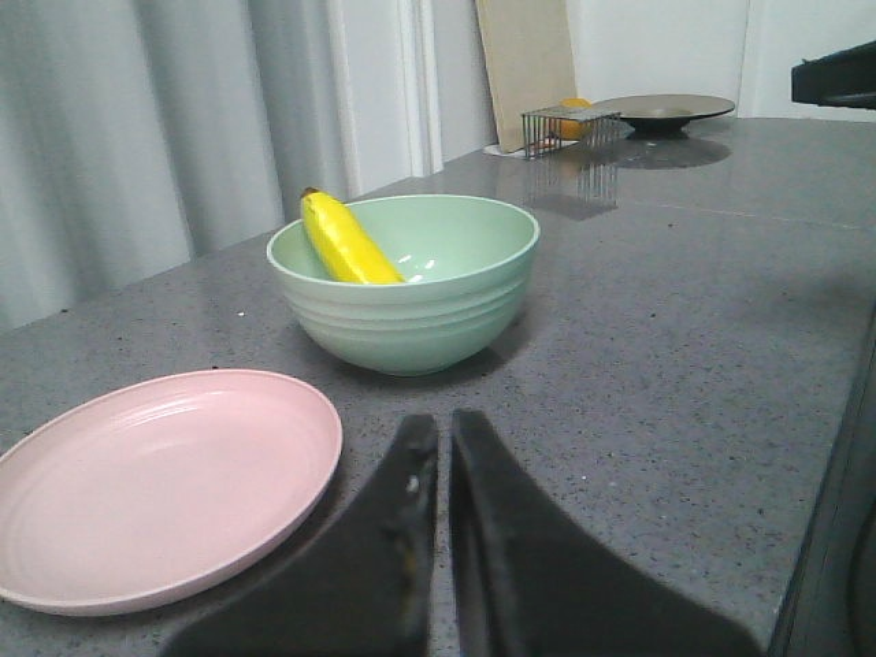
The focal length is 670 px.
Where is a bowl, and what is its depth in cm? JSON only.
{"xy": [460, 249], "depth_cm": 57.9}
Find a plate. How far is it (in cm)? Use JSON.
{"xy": [153, 492], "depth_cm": 38.6}
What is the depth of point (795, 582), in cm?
31.4
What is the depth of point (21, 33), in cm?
59.0
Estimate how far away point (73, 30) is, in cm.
62.2
